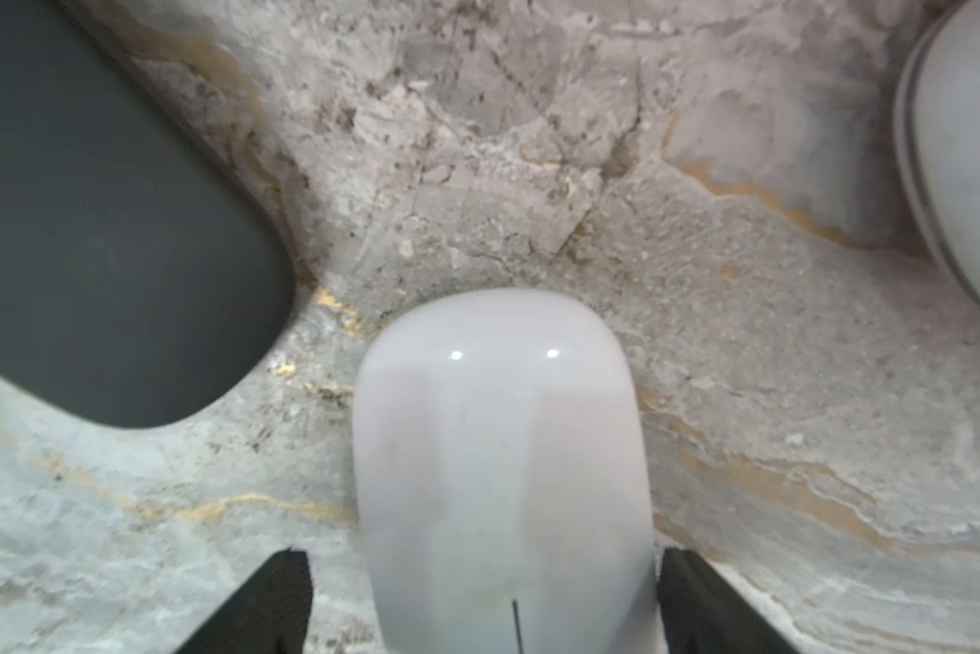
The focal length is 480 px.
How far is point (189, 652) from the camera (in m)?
0.067
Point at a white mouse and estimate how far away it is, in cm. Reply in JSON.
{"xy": [498, 435], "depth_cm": 9.0}
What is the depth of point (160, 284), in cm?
8.8
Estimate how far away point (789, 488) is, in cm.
11.4
